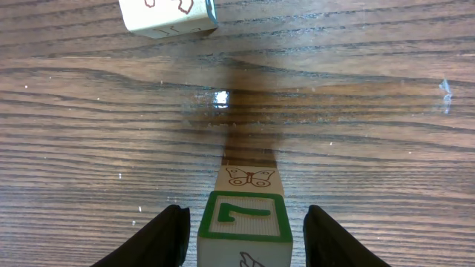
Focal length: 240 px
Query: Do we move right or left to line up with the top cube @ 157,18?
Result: Left
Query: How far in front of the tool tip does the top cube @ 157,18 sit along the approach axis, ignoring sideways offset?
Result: 23 mm
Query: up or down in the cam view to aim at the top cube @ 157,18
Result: Up
